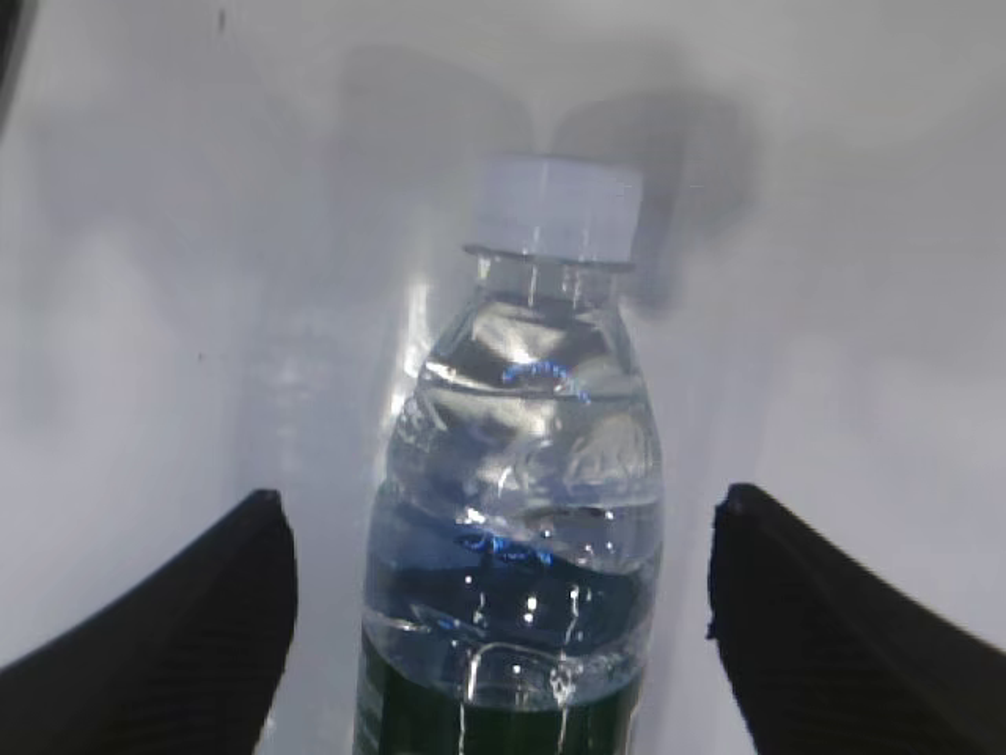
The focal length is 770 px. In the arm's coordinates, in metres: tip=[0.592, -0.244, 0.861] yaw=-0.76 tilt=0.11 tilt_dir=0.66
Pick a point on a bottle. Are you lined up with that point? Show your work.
Bottle: pixel (527, 472)
Where the gripper would land: (495, 460)
Offset right in the picture ≈ 0.006 m
Offset up in the picture ≈ -0.002 m
Picture right, in the arm's axes = (cos(yaw), sin(yaw)) = (cos(-0.76), sin(-0.76)) = (0.725, -0.689)
Picture up, in the arm's axes = (-sin(yaw), cos(yaw)) = (0.689, 0.725)
Move = offset right · picture right + offset up · picture up = 0.006 · (0.725, -0.689) + (-0.002) · (0.689, 0.725) = (0.003, -0.006) m
Goal = tip + move = (0.592, -0.244) + (0.003, -0.006) = (0.595, -0.250) m
Length of the move = √(0.003² + (-0.006)²) = 0.007 m
Lined up (within 0.02 m)? 0.007 < 0.02, so yes
